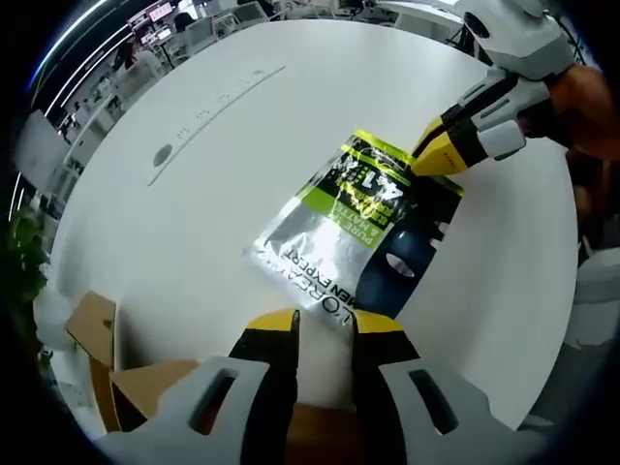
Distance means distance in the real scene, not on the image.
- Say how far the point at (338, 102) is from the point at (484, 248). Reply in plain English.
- The 3D distance between the point at (338, 102) and the point at (484, 248) comes to 221 millimeters.
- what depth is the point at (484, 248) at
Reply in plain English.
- The point at (484, 248) lies at roughly 134 millimeters from the camera.
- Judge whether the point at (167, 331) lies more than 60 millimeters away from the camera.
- yes
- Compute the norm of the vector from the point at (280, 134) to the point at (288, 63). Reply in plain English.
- The point at (280, 134) and the point at (288, 63) sit about 206 millimeters from each other.
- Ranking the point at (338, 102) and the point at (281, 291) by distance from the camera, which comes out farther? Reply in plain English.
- Out of the point at (338, 102) and the point at (281, 291), the one further from the camera is the point at (338, 102).
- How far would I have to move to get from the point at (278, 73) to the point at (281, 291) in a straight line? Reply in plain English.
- The estimated distance from the point at (281, 291) to the point at (278, 73) is 324 millimeters.
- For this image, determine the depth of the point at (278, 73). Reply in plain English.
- The point at (278, 73) appears at a camera distance of 266 millimeters.
